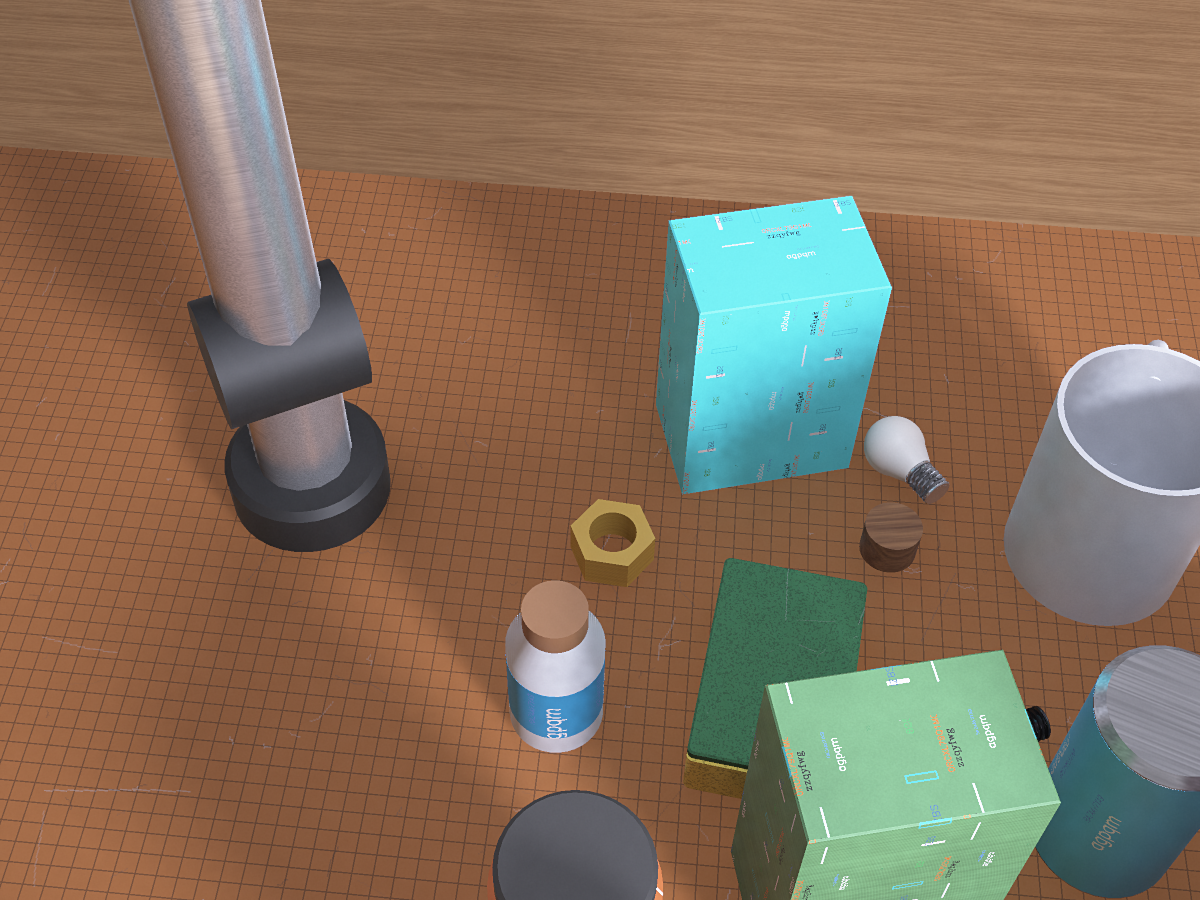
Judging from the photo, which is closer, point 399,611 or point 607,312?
point 399,611

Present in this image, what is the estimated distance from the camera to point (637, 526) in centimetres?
80.8

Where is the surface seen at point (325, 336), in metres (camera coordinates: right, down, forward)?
(-0.127, -0.053, 0.722)

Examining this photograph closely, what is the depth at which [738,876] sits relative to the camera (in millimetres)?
710

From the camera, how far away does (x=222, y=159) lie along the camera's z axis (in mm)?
637

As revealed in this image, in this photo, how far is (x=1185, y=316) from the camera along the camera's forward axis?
930 millimetres

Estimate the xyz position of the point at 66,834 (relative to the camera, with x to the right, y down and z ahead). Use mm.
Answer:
(-247, 178, 723)

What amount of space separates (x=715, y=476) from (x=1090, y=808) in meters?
0.267

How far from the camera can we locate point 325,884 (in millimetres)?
710

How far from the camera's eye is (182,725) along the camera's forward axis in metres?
0.757

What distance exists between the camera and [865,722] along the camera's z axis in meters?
0.586

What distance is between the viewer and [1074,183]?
207.2 cm

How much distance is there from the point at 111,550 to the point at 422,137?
1.374 meters

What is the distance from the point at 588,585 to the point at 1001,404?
0.265 metres

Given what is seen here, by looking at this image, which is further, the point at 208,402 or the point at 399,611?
the point at 208,402

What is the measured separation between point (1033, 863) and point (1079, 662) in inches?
4.49
